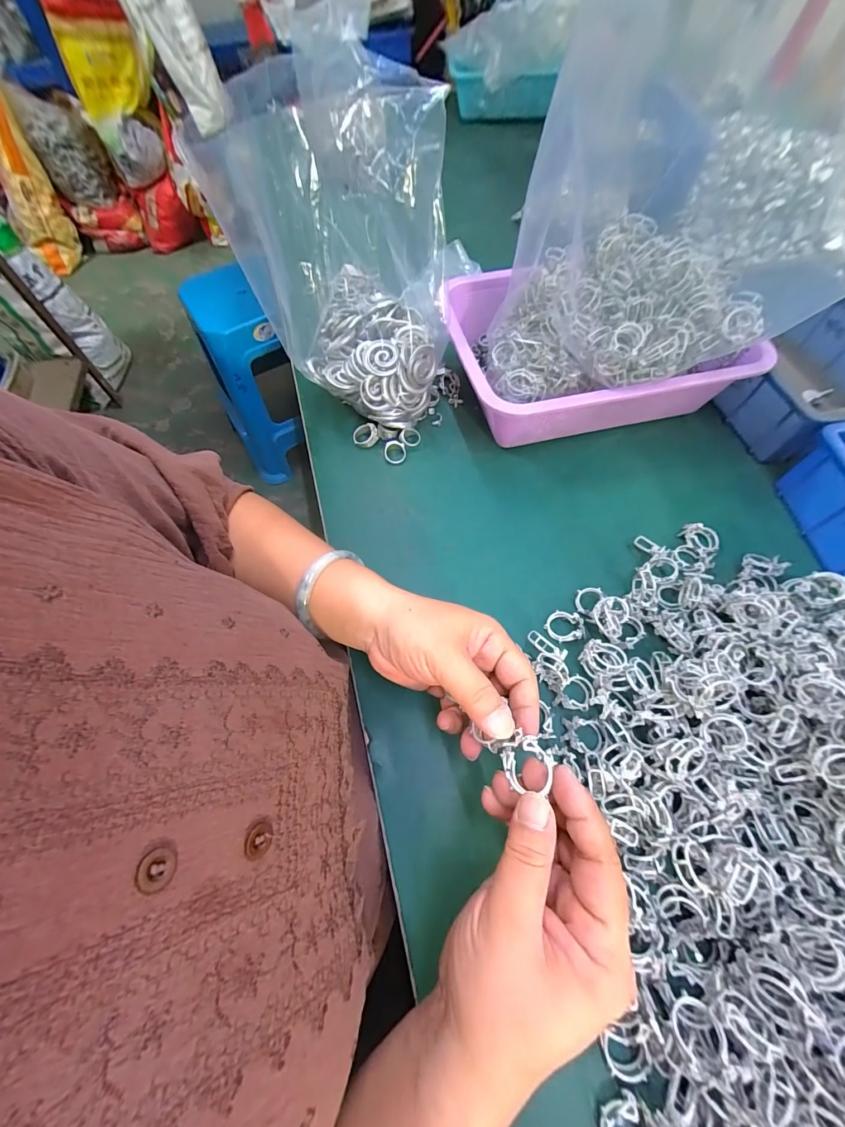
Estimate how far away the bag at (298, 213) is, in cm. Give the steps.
Edge pixels: (358, 43), (358, 414)
True size ≈ 35.4 cm
Size in pixels = 414 − 43 = 371 px
Focal length ≈ 380 px
Depth = focal length × true size / size in pixels = 380 × 35.4 / 371 = 36.3 cm
